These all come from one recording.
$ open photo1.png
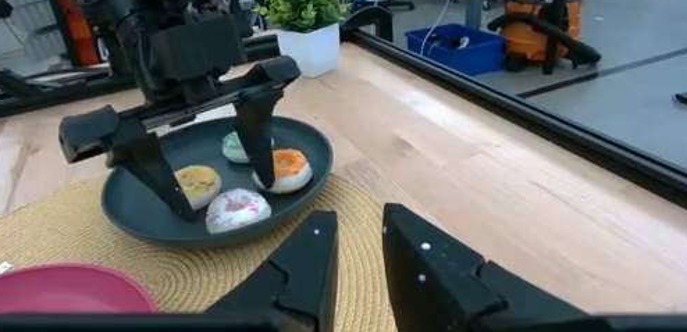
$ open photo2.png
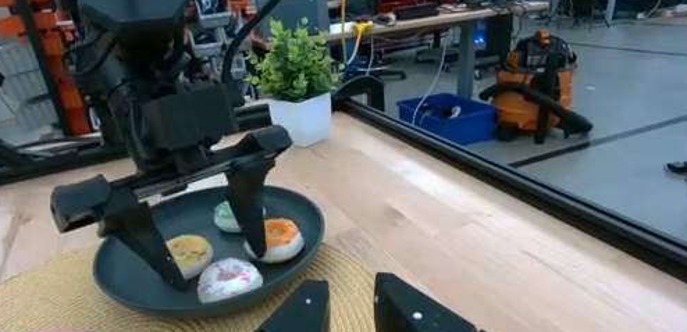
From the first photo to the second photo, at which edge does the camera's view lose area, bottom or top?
Bottom.
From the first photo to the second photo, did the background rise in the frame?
No.
